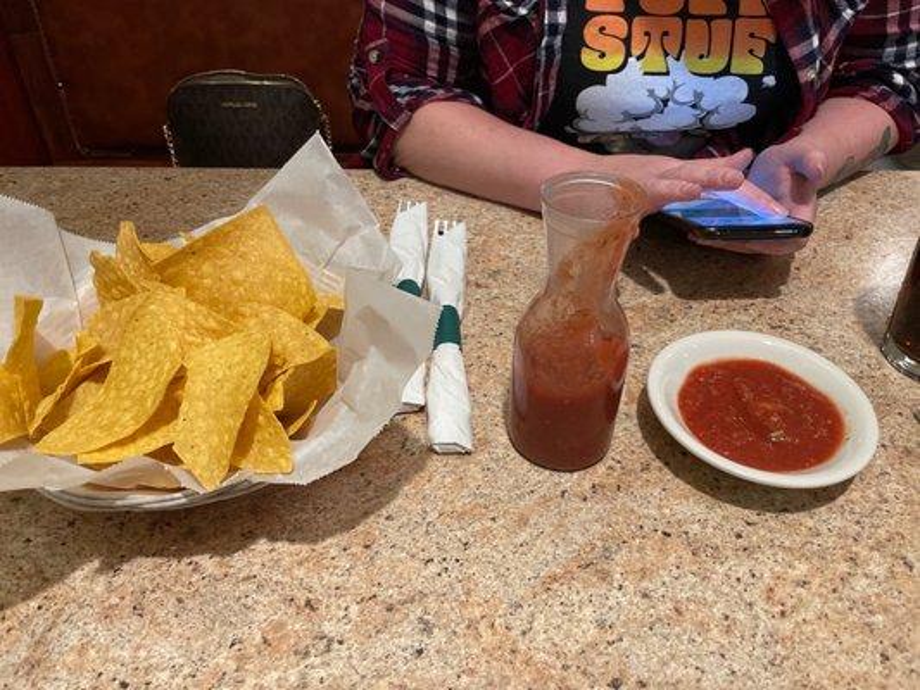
I'm trying to figure out how much farther back the rolled silverware in napkin near (447, 344) is than the tortilla chip near (125, 383). Any idea?
a) 7.5 cm b) 11.5 cm
=> b)
I'm trying to figure out how much farther back the smartphone near (732, 221) is than the surface at (28, 564). Any idea?
a) 19.5 cm b) 13.7 cm
=> a)
I'm trying to figure out how much farther back the surface at (596, 114) is than the glass carafe near (573, 325). Any idea?
a) 31.9 cm b) 15.8 cm
=> a)
Need depth of the white bowl near (789, 361) from the camera.
a) 52.3 cm b) 83.7 cm
=> b)
